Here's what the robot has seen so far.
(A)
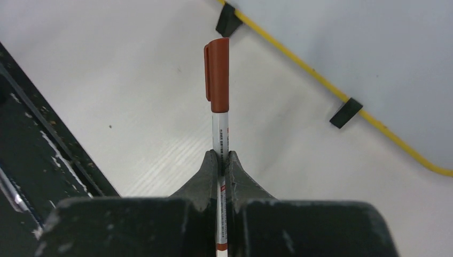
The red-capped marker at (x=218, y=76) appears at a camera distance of 13.0 cm.
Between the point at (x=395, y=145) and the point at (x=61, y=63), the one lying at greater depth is the point at (x=61, y=63).
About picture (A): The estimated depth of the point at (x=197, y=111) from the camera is 25.8 cm.
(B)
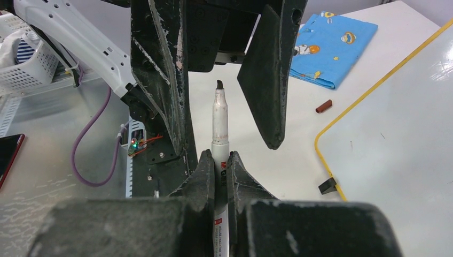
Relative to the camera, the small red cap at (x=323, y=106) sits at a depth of 50.6 cm.
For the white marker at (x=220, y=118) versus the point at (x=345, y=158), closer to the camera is the white marker at (x=220, y=118).
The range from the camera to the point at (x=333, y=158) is 39.3 cm.
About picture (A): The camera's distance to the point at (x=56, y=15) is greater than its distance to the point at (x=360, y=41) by 12.1 cm.
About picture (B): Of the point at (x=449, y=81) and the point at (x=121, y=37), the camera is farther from the point at (x=121, y=37).
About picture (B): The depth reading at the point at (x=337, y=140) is 39.1 cm.
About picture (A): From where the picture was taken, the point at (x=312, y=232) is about 3.1 cm away.
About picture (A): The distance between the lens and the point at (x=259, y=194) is 8.1 cm.
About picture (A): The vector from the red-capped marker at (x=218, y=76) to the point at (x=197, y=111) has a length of 13.2 cm.
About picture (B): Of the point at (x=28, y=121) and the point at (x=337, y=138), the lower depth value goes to the point at (x=337, y=138).
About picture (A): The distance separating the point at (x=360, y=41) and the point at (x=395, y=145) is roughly 11.4 cm.
